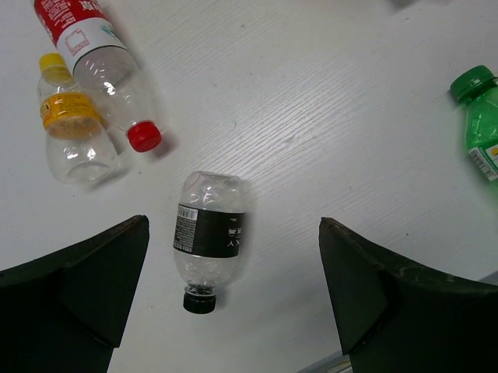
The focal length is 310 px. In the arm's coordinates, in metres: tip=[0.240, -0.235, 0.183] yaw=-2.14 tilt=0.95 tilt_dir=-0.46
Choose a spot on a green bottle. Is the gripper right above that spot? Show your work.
Green bottle: at (483, 116)
Where the gripper would land: (264, 214)
Offset right in the picture ≈ 0.191 m
Offset up in the picture ≈ 0.084 m
Picture right, in the arm's axes = (cos(yaw), sin(yaw)) = (cos(-2.14), sin(-2.14)) = (-0.539, -0.842)
Picture up, in the arm's axes = (-sin(yaw), cos(yaw)) = (0.842, -0.539)
Move = offset right × picture right + offset up × picture up = 0.191 × (-0.539, -0.842) + 0.084 × (0.842, -0.539) = (-0.032, -0.206) m
New position = tip + move = (0.240, -0.235) + (-0.032, -0.206) = (0.208, -0.441) m
Length of the move = √((-0.032)² + (-0.206)²) = 0.208 m
Lined up (within 0.02 m)? 0.208 ≥ 0.02, so no
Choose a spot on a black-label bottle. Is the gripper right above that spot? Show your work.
Black-label bottle: at (210, 233)
Where the gripper would land: (264, 214)
Offset right in the picture ≈ -0.045 m
Offset up in the picture ≈ -0.016 m
Picture right, in the arm's axes = (cos(yaw), sin(yaw)) = (cos(-2.14), sin(-2.14)) = (-0.539, -0.842)
Picture up, in the arm's axes = (-sin(yaw), cos(yaw)) = (0.842, -0.539)
Move = offset right × picture right + offset up × picture up = -0.045 × (-0.539, -0.842) + (-0.016) × (0.842, -0.539) = (0.011, 0.047) m
New position = tip + move = (0.240, -0.235) + (0.011, 0.047) = (0.251, -0.188) m
Length of the move = √(0.011² + 0.047²) = 0.048 m
Lined up (within 0.02 m)? 0.048 ≥ 0.02, so no
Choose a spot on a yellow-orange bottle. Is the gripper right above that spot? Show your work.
Yellow-orange bottle: at (70, 132)
Where the gripper would land: (264, 214)
Offset right in the picture ≈ -0.198 m
Offset up in the picture ≈ 0.085 m
Picture right, in the arm's axes = (cos(yaw), sin(yaw)) = (cos(-2.14), sin(-2.14)) = (-0.539, -0.842)
Picture up, in the arm's axes = (-sin(yaw), cos(yaw)) = (0.842, -0.539)
Move = offset right × picture right + offset up × picture up = -0.198 × (-0.539, -0.842) + 0.085 × (0.842, -0.539) = (0.178, 0.121) m
New position = tip + move = (0.240, -0.235) + (0.178, 0.121) = (0.418, -0.114) m
Length of the move = √(0.178² + 0.121²) = 0.215 m
Lined up (within 0.02 m)? 0.215 ≥ 0.02, so no
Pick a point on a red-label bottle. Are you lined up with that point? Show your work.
Red-label bottle: at (93, 47)
Where the gripper would land: (264, 214)
Offset right in the picture ≈ -0.163 m
Offset up in the picture ≈ 0.165 m
Picture right, in the arm's axes = (cos(yaw), sin(yaw)) = (cos(-2.14), sin(-2.14)) = (-0.539, -0.842)
Picture up, in the arm's axes = (-sin(yaw), cos(yaw)) = (0.842, -0.539)
Move = offset right × picture right + offset up × picture up = -0.163 × (-0.539, -0.842) + 0.165 × (0.842, -0.539) = (0.227, 0.048) m
New position = tip + move = (0.240, -0.235) + (0.227, 0.048) = (0.467, -0.187) m
Length of the move = √(0.227² + 0.048²) = 0.232 m
Lined up (within 0.02 m)? 0.232 ≥ 0.02, so no
